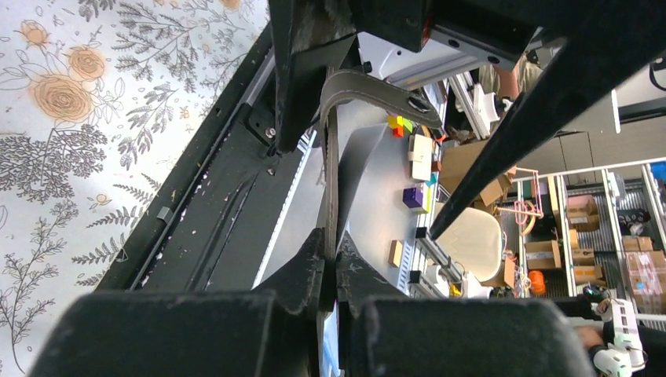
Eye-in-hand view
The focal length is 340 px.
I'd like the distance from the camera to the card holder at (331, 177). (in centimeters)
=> 11.6 cm or so.
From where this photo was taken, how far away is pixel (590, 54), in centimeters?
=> Close to 8.7 cm.
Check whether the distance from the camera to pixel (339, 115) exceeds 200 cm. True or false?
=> false
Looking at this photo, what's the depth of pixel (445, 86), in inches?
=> Approximately 45.0 in.
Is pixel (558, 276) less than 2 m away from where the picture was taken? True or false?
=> false
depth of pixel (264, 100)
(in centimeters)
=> Somewhere near 46.7 cm.
